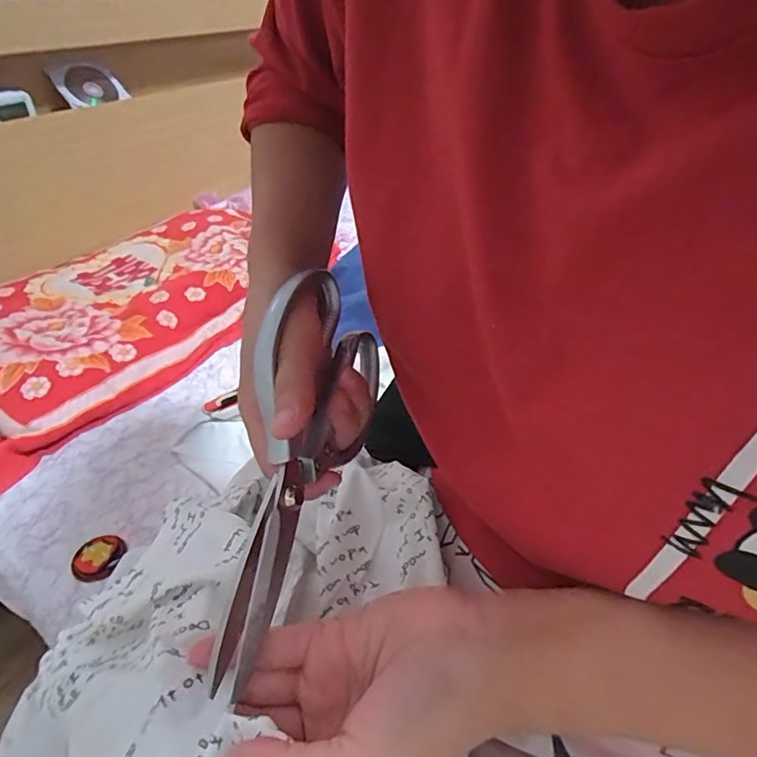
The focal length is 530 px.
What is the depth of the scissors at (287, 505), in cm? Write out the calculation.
Edges: (295, 274), (235, 701)
True size across the line of sight ≈ 21.3 cm
Size in the image = sqrt((295 - 235)^2 + (701 - 274)^2) = 431 px
Distance = focal length * true size / size in the image = 530 * 21.3 / 431 = 26.2 cm
